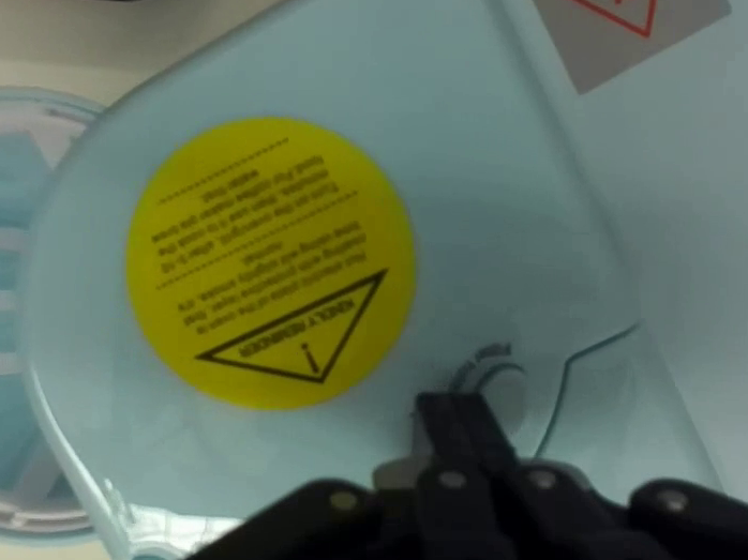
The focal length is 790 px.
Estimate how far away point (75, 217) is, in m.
0.176
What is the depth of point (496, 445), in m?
0.141
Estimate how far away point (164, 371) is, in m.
0.178
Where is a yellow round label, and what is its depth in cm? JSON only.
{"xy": [271, 272], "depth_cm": 17.2}
